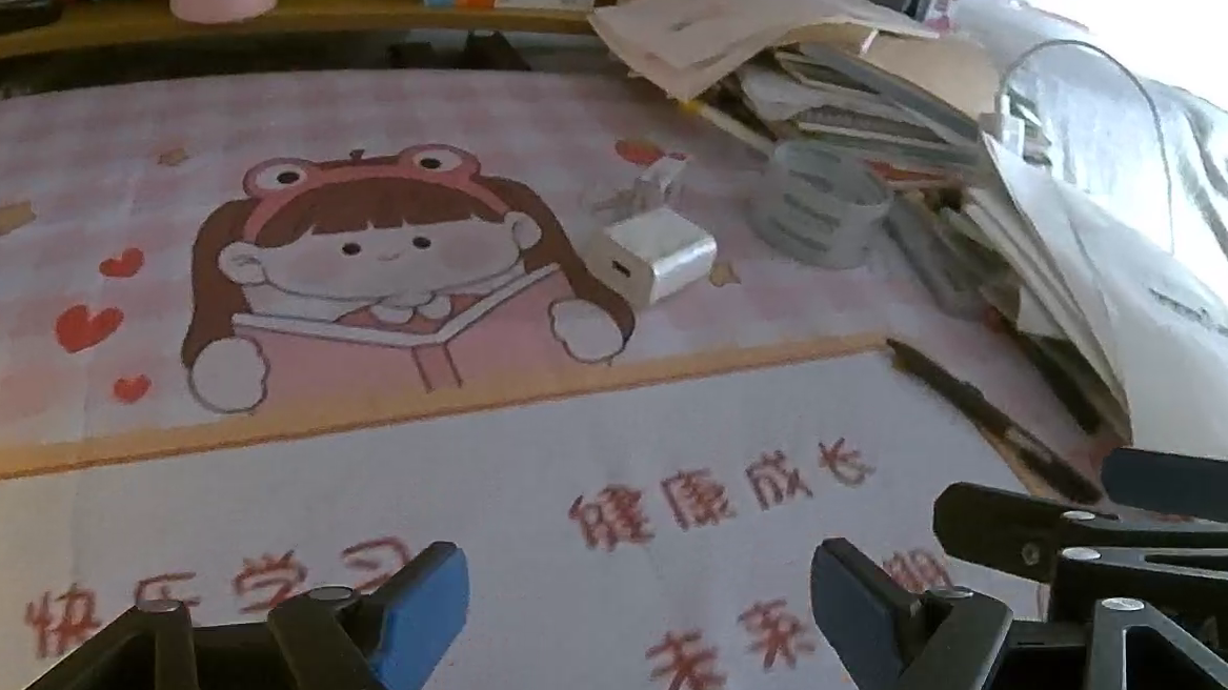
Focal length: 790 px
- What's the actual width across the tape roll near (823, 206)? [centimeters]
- I'd put it at 7.4 centimeters.
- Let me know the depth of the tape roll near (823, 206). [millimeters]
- Approximately 435 millimeters.
